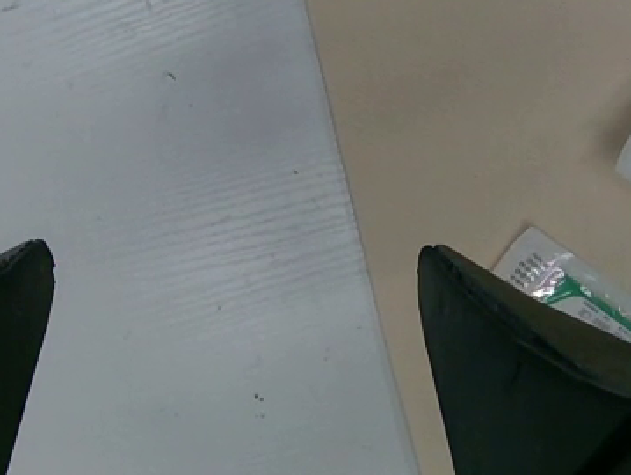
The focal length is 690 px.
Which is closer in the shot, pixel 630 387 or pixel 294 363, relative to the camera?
pixel 630 387

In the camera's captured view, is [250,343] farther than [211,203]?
Yes

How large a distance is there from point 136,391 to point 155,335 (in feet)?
0.107

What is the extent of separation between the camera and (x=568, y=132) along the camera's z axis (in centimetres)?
31.2

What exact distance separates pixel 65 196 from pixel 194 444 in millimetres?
141

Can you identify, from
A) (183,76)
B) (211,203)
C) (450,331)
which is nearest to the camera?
(450,331)

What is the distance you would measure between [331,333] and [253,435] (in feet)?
0.222

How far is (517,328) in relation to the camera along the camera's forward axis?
10.0 centimetres

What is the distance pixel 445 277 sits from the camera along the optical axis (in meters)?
0.133

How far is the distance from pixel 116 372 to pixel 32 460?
6.9 centimetres

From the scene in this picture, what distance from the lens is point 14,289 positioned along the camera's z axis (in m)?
0.123

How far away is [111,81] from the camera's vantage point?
28.9cm

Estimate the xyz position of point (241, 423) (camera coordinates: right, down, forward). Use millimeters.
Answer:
(-37, 92, 351)

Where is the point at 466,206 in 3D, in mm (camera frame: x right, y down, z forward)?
(68, -14, 320)

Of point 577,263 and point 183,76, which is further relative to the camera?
point 577,263

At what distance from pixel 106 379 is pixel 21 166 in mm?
112

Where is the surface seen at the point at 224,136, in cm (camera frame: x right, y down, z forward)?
(-4.0, -4.5, 30.1)

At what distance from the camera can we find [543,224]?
326 millimetres

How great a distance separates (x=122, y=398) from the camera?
1.123ft

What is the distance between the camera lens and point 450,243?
0.326 m

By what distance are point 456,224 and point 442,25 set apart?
9.0cm

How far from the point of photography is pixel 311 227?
0.319m

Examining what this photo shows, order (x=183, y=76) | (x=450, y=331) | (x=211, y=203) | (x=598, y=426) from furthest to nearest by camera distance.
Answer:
1. (x=211, y=203)
2. (x=183, y=76)
3. (x=450, y=331)
4. (x=598, y=426)
